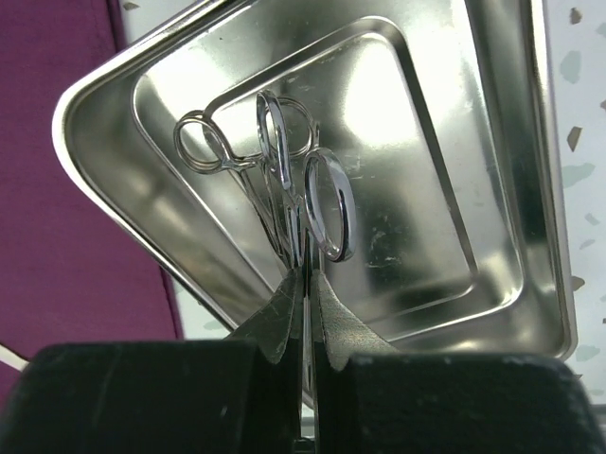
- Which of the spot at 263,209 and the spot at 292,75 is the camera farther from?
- The spot at 263,209 is the farther one.
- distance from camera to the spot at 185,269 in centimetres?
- Approximately 16.7 cm.
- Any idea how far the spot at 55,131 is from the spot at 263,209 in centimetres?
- Approximately 9.6 cm.
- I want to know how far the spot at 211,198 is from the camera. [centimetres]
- The depth is 19.1 cm.
